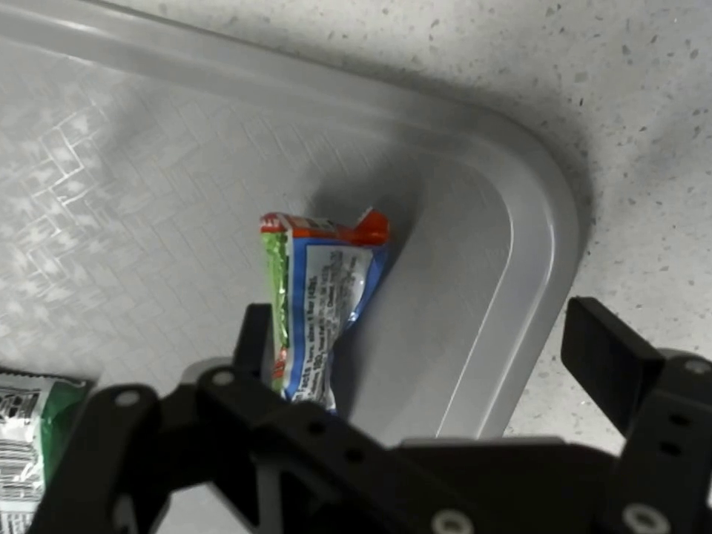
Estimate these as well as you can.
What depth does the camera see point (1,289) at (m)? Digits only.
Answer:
0.210
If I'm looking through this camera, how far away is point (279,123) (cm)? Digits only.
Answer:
19.7
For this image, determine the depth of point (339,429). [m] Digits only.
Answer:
0.089
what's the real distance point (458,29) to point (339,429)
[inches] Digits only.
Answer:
6.2
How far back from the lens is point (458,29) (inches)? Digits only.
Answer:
7.6
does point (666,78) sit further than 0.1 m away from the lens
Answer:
Yep
